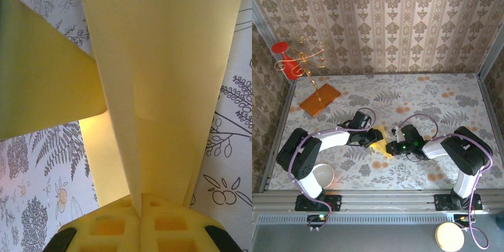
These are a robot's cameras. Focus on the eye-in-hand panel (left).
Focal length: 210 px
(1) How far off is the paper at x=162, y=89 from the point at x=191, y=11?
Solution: ~3.7 centimeters
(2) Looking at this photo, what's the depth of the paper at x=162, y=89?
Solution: ~9.7 centimeters
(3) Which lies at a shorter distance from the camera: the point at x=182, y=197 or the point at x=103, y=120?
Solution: The point at x=182, y=197
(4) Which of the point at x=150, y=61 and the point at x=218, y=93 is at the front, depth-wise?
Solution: The point at x=218, y=93
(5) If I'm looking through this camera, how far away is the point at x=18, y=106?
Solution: ~4.9 centimeters
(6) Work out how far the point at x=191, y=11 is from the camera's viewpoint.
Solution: ~9.0 centimeters
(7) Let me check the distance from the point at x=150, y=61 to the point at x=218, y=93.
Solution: ~3.9 centimeters
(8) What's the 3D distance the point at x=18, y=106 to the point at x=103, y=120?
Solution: ~7.1 centimeters
